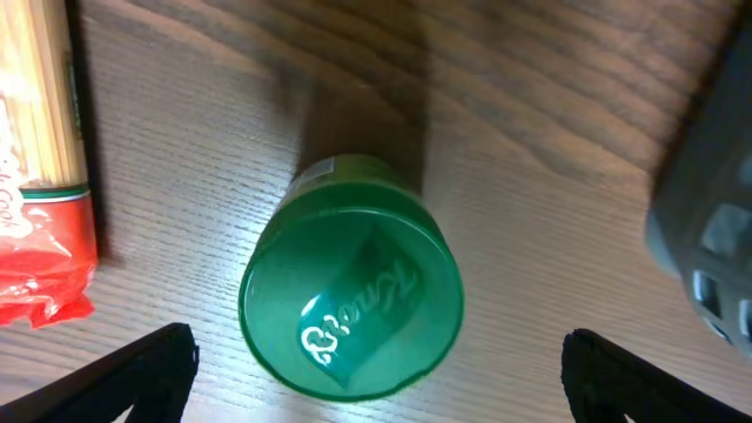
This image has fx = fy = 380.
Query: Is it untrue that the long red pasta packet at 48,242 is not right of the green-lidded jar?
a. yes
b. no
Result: b
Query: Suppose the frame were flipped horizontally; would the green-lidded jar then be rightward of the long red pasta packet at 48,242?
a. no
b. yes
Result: a
